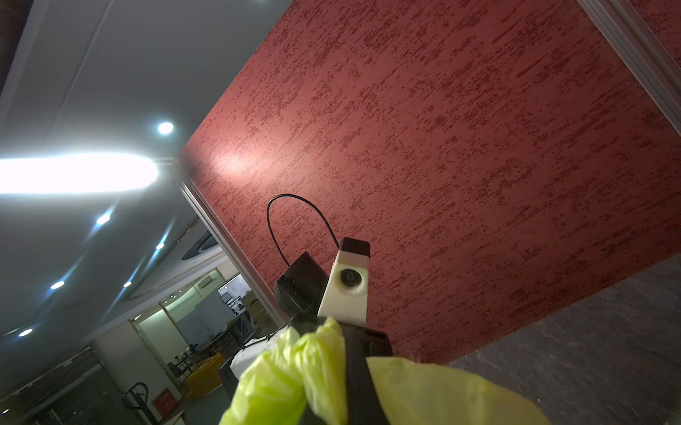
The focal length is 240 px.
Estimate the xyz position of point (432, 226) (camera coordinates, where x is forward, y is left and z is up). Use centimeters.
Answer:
(61.2, -24.7, -4.3)

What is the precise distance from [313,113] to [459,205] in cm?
43.3

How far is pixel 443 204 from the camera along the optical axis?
59.6cm

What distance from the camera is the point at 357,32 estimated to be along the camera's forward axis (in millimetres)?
578

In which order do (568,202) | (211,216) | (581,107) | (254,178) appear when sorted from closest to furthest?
(581,107) < (568,202) < (254,178) < (211,216)

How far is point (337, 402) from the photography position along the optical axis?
0.206 feet

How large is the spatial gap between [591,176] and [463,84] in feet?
1.072

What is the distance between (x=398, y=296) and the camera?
0.670 meters

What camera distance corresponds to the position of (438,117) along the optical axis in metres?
0.565

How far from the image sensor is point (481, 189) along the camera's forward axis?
56.8 cm

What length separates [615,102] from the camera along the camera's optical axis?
47.8 centimetres

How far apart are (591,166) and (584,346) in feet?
1.109

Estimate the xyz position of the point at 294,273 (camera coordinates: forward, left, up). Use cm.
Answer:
(31.2, 5.4, -8.0)

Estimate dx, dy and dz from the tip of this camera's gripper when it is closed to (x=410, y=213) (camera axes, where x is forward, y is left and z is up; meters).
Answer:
(0.526, -0.192, 0.039)

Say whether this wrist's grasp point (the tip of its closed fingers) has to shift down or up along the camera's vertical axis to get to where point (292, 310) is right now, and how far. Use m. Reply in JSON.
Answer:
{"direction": "down", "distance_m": 0.081}

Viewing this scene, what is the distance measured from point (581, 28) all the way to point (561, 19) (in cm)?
4.0

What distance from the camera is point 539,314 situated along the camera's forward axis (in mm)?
583

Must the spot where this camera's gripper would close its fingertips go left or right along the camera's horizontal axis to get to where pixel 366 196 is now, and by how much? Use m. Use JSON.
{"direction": "right", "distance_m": 0.082}

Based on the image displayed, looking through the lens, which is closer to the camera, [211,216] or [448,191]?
[448,191]

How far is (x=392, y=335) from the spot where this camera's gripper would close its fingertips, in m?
0.690

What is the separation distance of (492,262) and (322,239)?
1.455 ft

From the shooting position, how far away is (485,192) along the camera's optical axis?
0.567 metres

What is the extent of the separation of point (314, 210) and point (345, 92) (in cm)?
30.7

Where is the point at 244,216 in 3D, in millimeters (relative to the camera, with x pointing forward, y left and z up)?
(760, 291, -25)

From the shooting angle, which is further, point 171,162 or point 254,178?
point 171,162

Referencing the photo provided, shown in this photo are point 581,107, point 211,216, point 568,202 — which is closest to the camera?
point 581,107

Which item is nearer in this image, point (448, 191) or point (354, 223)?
point (448, 191)
